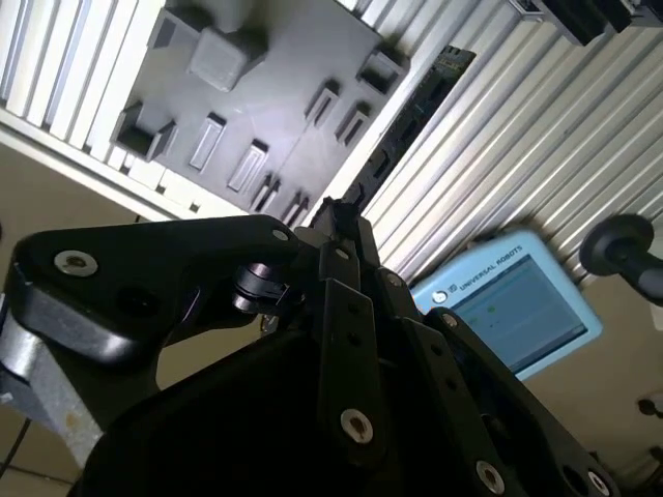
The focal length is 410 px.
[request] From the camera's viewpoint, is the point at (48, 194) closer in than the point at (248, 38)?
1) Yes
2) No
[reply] 2)
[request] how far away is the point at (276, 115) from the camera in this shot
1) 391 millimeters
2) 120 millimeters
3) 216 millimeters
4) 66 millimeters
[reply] 1)
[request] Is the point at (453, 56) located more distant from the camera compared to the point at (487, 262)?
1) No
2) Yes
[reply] 1)
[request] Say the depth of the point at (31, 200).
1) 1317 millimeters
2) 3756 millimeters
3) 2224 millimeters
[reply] 1)
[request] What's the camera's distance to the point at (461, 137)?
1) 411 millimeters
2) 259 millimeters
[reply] 1)
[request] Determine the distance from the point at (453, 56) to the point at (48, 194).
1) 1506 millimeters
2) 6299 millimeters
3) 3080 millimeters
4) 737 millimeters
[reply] 1)
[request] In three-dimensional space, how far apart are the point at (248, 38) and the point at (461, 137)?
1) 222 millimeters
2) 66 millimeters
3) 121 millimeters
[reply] 1)
